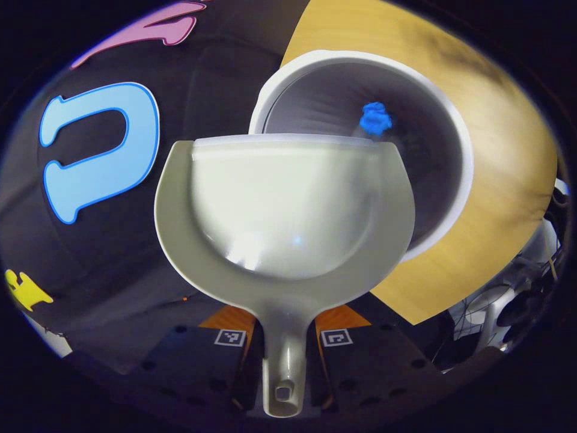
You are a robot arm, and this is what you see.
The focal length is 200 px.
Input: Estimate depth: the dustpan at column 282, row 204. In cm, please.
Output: 13.5 cm
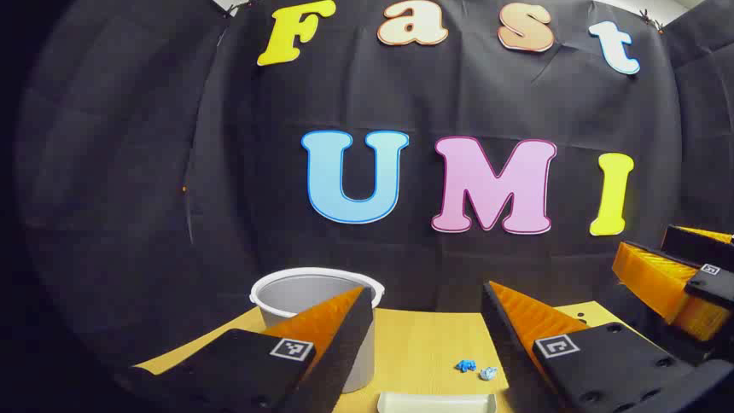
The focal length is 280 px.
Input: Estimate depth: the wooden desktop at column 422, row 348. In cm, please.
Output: 57.1 cm
